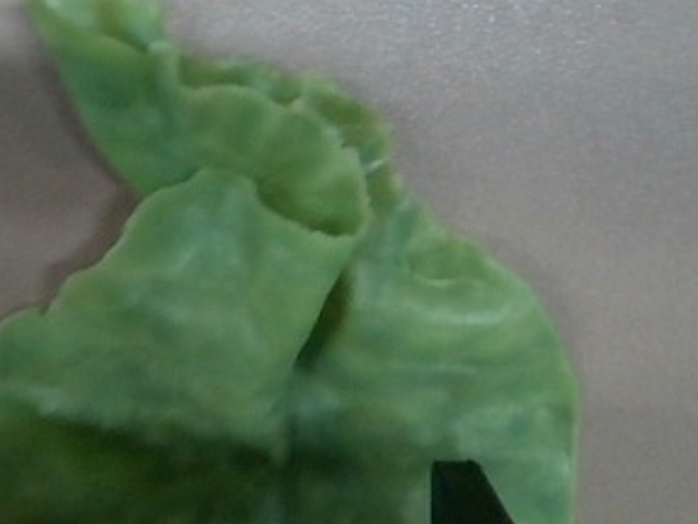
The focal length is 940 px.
### What distance is the lettuce at 275,437 from the camera at? Answer in cm. Answer in JSON.
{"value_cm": 15.8}

### For this image, is the camera closer to point 636,406 or not, when compared with point 245,474? Answer in JSON.
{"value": false}

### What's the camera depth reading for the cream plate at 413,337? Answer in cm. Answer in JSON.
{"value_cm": null}

